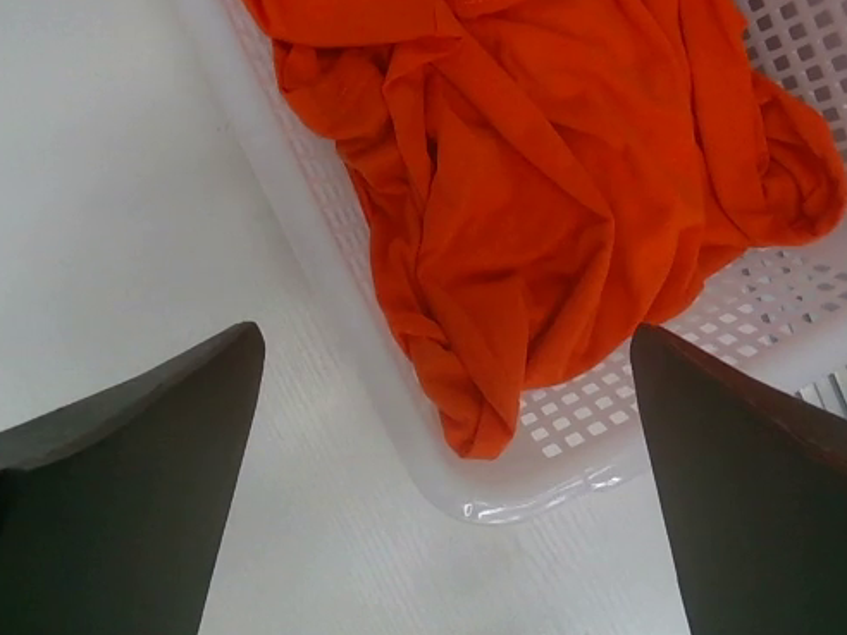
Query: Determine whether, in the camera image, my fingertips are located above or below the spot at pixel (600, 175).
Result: below
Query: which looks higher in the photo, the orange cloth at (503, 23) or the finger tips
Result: the orange cloth at (503, 23)
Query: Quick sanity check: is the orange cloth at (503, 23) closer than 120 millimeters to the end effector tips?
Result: no
